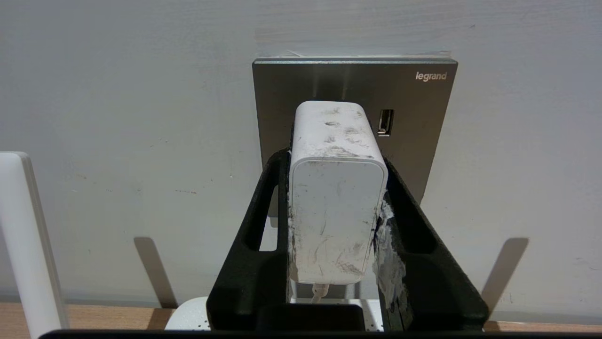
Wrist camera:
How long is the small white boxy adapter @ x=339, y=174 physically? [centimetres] Roughly 7.0 centimetres.
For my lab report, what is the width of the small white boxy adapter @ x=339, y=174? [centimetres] Around 3.0 centimetres across.
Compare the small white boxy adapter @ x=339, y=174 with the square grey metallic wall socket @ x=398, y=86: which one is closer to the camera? That would be the small white boxy adapter.
